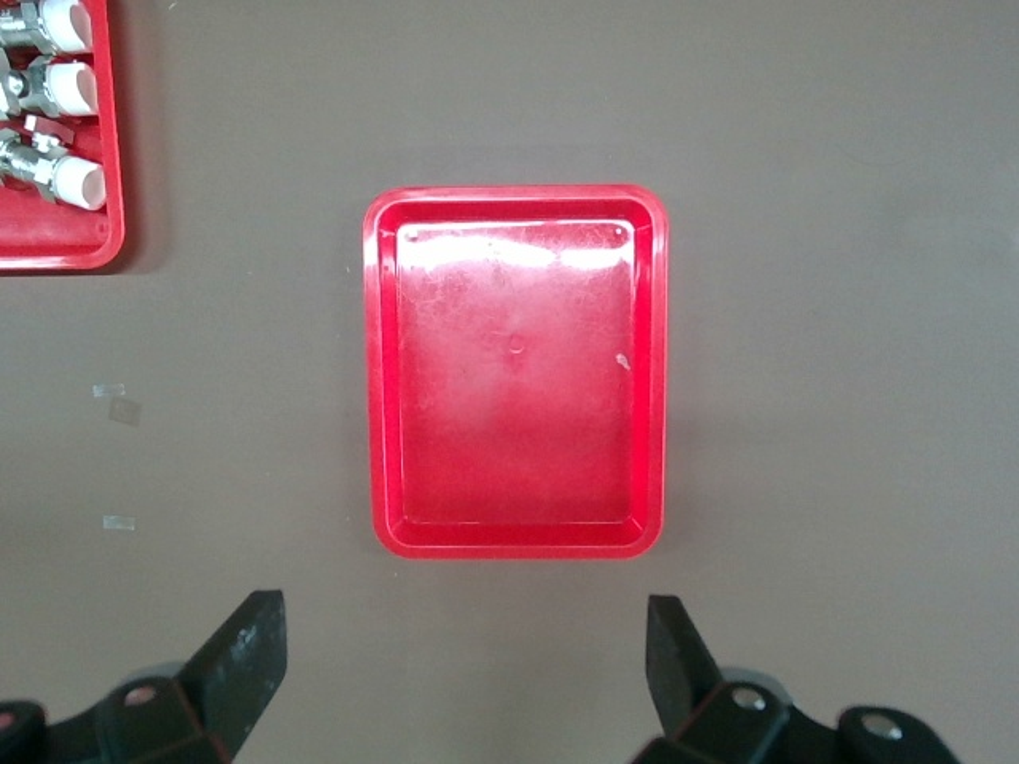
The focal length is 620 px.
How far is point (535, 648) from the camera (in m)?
0.608
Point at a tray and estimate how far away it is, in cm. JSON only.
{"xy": [518, 301], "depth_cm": 56.9}
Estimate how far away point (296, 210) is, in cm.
56.7
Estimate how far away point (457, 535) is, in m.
0.584
